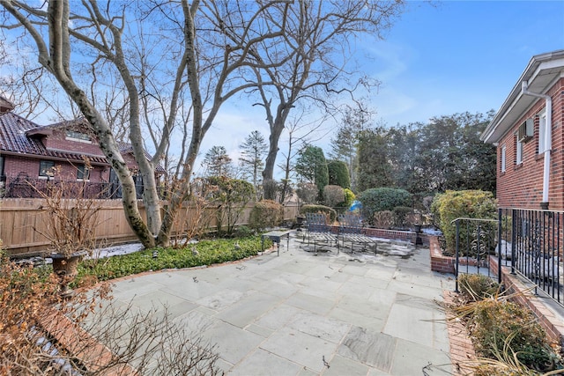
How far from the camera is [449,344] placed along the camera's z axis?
2621mm

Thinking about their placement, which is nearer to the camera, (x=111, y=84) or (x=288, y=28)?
(x=288, y=28)

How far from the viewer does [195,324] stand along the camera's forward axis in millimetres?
2922

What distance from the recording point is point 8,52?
770cm

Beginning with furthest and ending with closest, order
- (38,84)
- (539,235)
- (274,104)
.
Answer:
1. (274,104)
2. (38,84)
3. (539,235)

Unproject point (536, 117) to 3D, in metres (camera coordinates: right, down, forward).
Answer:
(5.61, -1.56, 5.72)

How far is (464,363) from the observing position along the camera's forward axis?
2.30 m

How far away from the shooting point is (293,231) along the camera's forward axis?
1112 cm

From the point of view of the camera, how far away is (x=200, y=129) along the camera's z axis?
7219 millimetres

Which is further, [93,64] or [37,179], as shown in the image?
[37,179]

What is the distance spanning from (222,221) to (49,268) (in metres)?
4.93

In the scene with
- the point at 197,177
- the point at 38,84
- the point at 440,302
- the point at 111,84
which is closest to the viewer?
the point at 440,302

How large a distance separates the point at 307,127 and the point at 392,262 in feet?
39.9

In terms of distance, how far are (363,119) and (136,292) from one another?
11.5m

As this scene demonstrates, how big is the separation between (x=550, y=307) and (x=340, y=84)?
9639 millimetres

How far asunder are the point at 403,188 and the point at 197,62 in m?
11.7

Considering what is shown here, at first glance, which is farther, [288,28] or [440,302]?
[288,28]

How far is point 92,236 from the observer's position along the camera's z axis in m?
4.96

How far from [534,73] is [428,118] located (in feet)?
35.2

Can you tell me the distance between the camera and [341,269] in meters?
5.38

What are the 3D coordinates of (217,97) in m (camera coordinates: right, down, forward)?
(-1.95, -2.74, 7.82)

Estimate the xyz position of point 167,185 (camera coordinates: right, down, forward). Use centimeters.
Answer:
(-331, -8, 751)

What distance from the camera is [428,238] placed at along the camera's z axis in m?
8.45
